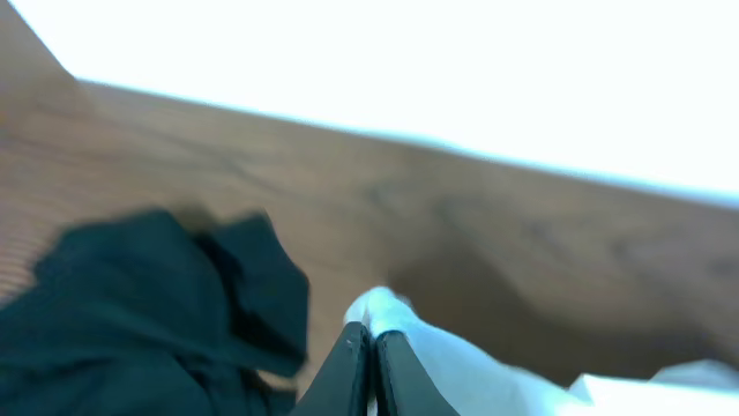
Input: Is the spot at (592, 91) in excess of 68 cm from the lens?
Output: no
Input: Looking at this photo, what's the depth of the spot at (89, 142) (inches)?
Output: 20.3 in
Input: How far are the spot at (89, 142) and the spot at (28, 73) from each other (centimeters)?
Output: 15.0 cm
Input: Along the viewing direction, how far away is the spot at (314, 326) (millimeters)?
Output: 380 mm
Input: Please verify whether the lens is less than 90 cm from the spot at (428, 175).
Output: yes
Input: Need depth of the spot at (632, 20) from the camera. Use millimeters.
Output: 328 mm
